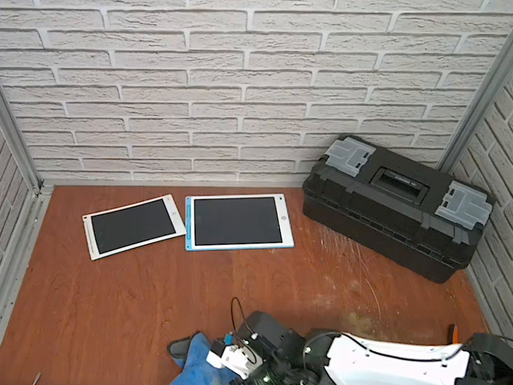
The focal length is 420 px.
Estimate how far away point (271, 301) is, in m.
1.005
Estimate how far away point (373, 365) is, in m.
0.542
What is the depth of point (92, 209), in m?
1.171
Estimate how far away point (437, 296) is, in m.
1.008
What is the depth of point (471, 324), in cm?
96.3
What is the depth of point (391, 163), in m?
1.045
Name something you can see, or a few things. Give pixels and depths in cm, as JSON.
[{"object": "blue-edged drawing tablet", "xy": [212, 222], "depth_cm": 113.8}, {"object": "black toolbox grey latches", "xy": [432, 224], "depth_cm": 92.7}]
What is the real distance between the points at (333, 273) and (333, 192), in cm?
20.2
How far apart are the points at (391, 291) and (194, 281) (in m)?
0.474
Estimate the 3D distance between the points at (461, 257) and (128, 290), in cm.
76.6
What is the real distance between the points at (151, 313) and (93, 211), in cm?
36.2
